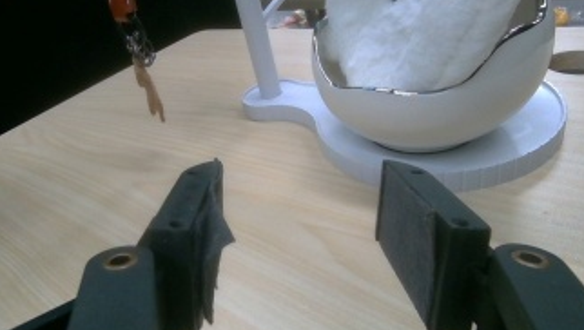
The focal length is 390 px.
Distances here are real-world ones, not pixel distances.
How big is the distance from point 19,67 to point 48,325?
861 millimetres

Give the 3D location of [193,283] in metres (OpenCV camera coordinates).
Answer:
(-0.019, 0.022, 0.073)

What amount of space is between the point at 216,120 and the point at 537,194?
269 millimetres

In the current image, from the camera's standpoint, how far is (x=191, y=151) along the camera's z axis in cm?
34.3

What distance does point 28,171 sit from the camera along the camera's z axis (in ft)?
1.216

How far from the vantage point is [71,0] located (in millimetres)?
786

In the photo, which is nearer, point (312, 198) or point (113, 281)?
point (113, 281)

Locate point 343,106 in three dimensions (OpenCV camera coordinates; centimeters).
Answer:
(3.0, -3.5, 23.5)

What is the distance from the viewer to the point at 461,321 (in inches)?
3.11

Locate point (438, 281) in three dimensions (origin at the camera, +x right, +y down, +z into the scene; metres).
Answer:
(0.028, 0.023, 0.077)

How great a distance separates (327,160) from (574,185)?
0.146m

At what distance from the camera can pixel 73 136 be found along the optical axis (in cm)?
41.7

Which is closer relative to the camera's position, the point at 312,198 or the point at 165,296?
the point at 165,296

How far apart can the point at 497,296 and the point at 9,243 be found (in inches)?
12.93

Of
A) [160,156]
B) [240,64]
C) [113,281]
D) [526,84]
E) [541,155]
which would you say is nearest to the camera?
[113,281]

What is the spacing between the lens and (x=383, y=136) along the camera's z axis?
23.6 centimetres

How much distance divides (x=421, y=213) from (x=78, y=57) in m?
0.914

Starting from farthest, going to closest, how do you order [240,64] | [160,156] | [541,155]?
[240,64]
[160,156]
[541,155]

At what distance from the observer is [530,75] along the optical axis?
0.210m

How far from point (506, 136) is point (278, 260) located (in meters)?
0.162

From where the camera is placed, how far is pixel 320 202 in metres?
0.256

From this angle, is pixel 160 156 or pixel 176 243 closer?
pixel 176 243

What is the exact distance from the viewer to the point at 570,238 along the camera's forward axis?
0.647 ft
